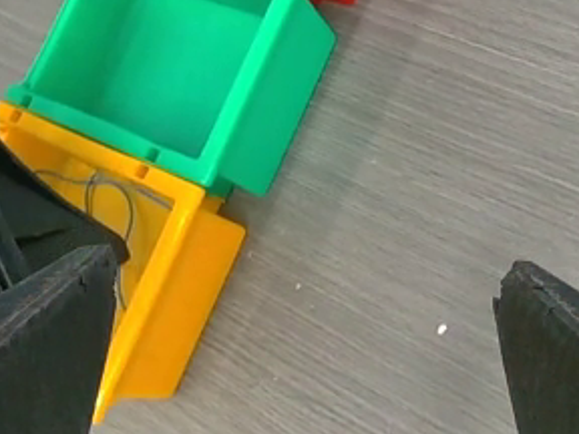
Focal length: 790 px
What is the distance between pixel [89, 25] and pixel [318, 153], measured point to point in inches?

6.6

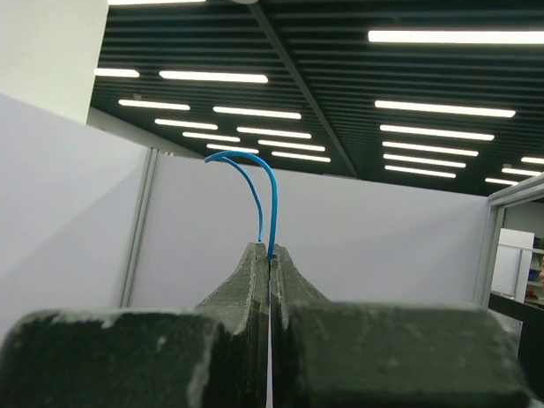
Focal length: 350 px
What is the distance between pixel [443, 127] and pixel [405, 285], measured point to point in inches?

111.6

